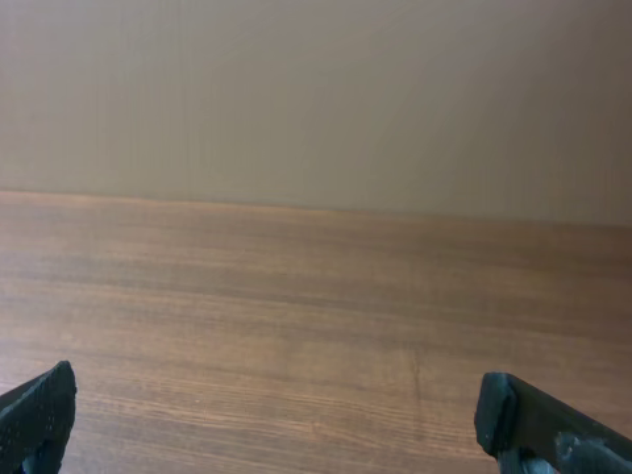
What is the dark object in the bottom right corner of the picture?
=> A gripper finger
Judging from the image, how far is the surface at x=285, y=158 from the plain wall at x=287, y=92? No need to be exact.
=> Roughly 4 inches.
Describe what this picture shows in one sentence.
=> A bare brown wooden surface meets a plain beige wall, with two dark gripper fingers showing at the bottom corners.
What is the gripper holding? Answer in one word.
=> Nothing
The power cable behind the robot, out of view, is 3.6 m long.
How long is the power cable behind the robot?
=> 3.6 m
